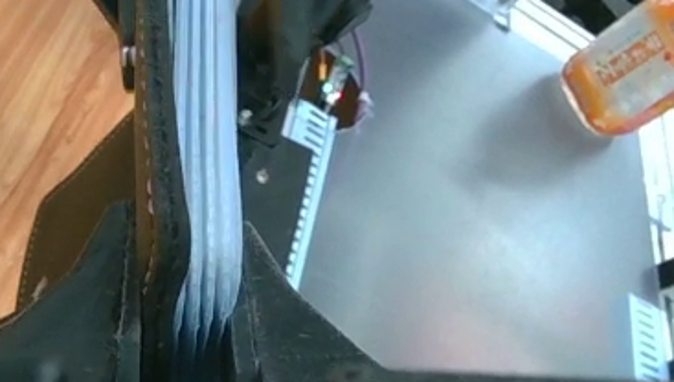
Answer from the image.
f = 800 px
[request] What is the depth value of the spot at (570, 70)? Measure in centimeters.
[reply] From the lens, the spot at (570, 70) is about 93.0 cm away.
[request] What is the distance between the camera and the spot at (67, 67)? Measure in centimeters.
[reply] The depth of the spot at (67, 67) is 56.2 cm.
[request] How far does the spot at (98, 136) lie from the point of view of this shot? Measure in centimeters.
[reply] The spot at (98, 136) sits 55.2 cm from the camera.
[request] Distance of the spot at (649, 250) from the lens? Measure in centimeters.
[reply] The spot at (649, 250) has a depth from the camera of 88.2 cm.
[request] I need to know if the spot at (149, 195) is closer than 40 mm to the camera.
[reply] nope
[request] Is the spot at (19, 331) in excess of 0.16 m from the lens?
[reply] nope
